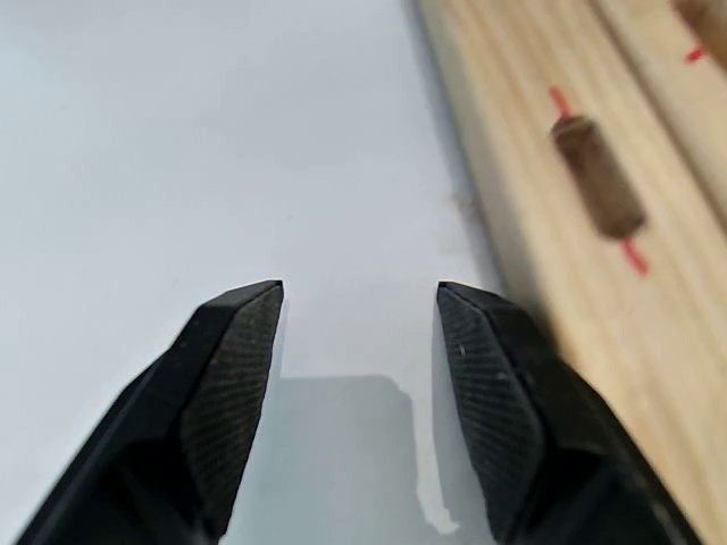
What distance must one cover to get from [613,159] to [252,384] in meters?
0.10

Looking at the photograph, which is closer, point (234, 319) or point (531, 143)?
point (234, 319)

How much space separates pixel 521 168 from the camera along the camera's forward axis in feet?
0.29

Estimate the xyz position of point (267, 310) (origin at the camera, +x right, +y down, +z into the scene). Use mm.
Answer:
(-24, 7, 88)

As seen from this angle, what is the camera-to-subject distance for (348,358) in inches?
3.87

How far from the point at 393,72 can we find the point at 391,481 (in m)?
0.14

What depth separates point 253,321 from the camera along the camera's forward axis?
0.08 meters

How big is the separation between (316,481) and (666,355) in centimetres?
8.5

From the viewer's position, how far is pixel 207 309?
73 millimetres

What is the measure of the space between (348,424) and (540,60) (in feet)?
0.38

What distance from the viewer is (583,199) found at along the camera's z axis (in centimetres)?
8.4

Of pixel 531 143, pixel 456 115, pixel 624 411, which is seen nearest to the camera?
pixel 624 411

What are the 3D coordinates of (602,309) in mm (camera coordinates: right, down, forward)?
(53, 6, 75)

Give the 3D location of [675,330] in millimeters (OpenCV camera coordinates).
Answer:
(66, 11, 73)

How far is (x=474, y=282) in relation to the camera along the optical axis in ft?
0.32

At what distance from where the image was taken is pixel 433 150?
0.12m

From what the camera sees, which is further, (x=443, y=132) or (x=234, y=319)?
(x=443, y=132)

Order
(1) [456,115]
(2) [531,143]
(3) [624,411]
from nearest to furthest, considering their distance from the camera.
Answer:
(3) [624,411]
(2) [531,143]
(1) [456,115]

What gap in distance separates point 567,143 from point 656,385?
60 millimetres

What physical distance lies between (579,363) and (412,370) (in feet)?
0.13

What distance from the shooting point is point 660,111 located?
3.44 inches

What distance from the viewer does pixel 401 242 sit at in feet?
0.35

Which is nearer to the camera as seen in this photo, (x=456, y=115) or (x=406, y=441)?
(x=406, y=441)
